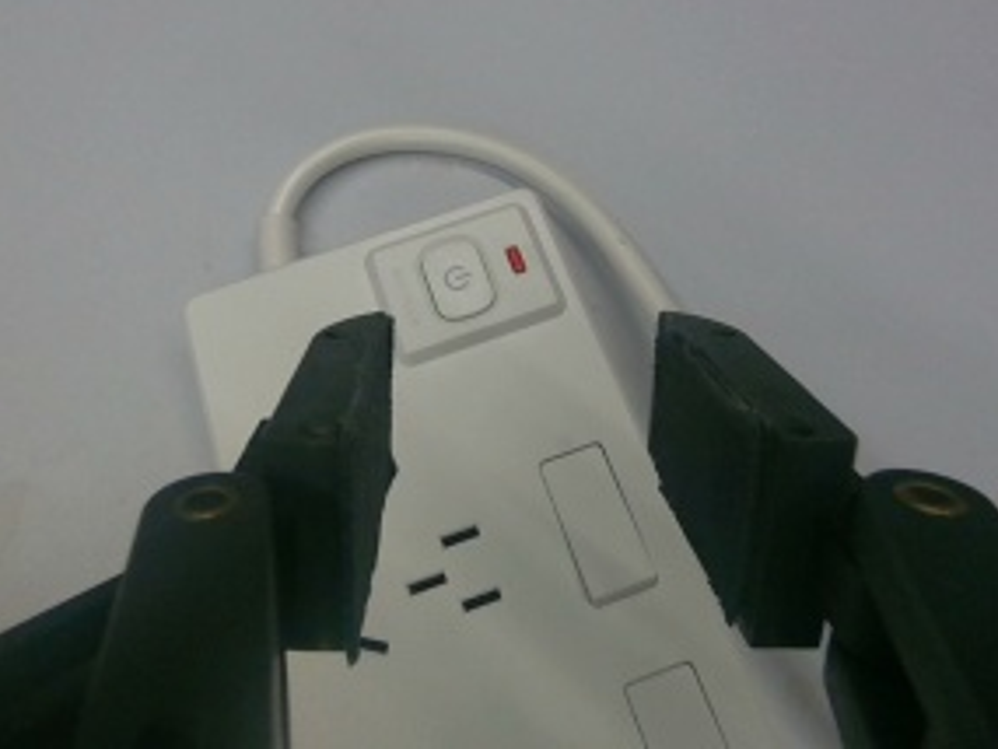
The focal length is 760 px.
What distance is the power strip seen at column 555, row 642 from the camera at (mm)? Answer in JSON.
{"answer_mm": 142}
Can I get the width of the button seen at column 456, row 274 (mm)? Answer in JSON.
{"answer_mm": 13}
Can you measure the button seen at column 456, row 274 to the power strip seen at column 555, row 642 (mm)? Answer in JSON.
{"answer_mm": 77}
